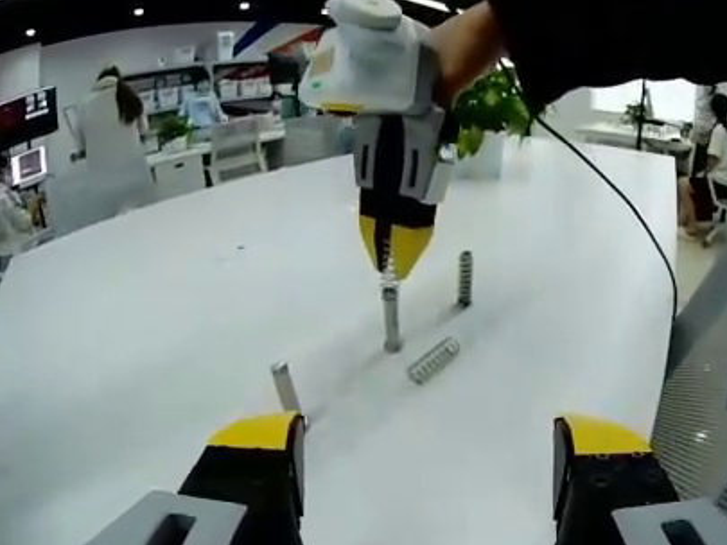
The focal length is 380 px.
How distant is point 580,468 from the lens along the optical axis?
75mm

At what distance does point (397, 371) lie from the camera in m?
0.307

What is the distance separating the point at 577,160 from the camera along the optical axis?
3.894 ft

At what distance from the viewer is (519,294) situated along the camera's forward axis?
1.290ft

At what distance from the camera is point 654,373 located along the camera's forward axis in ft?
0.798

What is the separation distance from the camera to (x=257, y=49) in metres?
5.136

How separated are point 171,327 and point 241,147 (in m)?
2.921

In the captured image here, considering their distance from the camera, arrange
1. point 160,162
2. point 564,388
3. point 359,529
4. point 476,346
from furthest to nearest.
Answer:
1. point 160,162
2. point 476,346
3. point 564,388
4. point 359,529

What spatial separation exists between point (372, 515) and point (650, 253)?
1.703 feet

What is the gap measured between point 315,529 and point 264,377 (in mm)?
153

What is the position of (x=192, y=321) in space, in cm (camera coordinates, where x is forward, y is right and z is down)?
(40.5, -19.8, 5.8)

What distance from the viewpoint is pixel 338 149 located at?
305.8 cm

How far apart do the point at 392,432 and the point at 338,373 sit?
8.0cm

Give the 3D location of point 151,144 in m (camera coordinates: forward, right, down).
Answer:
(3.524, -2.380, -1.306)

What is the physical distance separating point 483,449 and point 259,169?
10.608 feet

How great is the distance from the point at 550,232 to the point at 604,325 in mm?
275

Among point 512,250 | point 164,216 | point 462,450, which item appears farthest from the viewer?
point 164,216

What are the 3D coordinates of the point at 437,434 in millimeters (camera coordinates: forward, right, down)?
(241, 46, 112)

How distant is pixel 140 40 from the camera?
4089 millimetres

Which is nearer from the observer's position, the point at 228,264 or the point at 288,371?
the point at 288,371

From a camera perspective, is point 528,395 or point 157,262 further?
point 157,262

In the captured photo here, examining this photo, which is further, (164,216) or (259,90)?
(259,90)

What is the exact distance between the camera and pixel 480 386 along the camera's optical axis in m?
0.277
